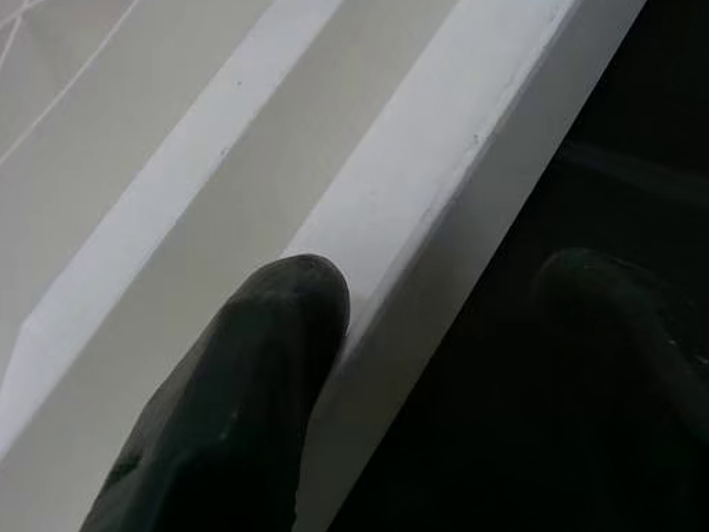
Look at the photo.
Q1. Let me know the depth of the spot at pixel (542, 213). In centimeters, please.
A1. 12.6 centimeters

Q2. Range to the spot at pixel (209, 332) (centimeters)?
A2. 7.2 centimeters

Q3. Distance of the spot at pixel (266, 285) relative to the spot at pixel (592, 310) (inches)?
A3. 1.9 inches

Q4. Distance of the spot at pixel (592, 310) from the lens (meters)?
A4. 0.080 meters

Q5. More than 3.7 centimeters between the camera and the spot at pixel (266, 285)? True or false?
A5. true

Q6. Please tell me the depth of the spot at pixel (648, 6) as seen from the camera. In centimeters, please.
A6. 13.1 centimeters

